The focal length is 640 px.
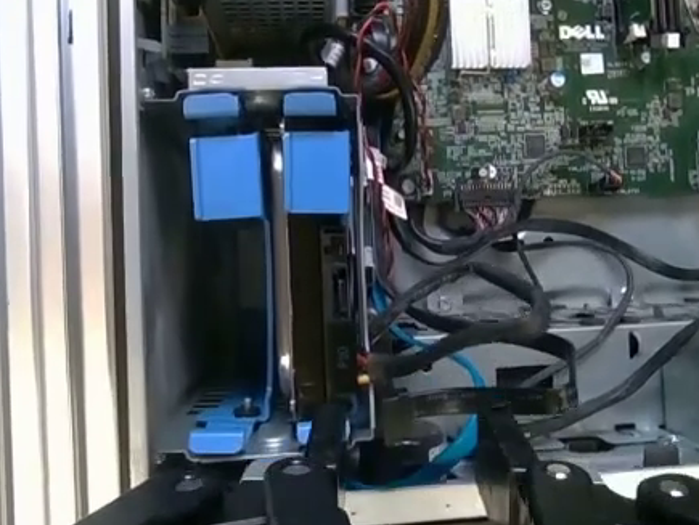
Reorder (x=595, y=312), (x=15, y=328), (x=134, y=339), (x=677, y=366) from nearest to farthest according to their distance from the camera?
(x=134, y=339), (x=677, y=366), (x=595, y=312), (x=15, y=328)

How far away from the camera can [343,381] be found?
206 millimetres

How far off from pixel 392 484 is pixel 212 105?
5.06 inches

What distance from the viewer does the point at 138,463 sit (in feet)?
0.619

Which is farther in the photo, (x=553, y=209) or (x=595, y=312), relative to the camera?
(x=553, y=209)

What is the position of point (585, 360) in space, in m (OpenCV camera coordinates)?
(0.099, 0.041, 0.267)

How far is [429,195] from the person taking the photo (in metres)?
0.339

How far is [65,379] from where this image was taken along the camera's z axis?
1.135 ft

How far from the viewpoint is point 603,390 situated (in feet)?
0.875

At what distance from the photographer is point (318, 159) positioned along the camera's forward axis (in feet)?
0.665

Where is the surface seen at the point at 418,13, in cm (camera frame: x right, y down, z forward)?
(3.1, -11.1, 27.8)

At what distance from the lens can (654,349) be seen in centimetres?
26.7

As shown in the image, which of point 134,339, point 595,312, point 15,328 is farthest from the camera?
point 15,328

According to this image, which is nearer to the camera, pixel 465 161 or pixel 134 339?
pixel 134 339

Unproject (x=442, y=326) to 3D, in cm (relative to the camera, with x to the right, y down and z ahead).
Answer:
(3.7, 2.5, 25.2)

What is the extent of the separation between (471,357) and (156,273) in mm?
129

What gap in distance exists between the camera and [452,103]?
342 mm

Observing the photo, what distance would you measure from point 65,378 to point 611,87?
34.0 cm

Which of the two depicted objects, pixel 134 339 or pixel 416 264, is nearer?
pixel 134 339

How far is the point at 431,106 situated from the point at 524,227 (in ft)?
0.269

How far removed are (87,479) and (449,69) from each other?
0.295 metres

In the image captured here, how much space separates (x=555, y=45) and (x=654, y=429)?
20.7 cm

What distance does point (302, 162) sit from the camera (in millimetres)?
202
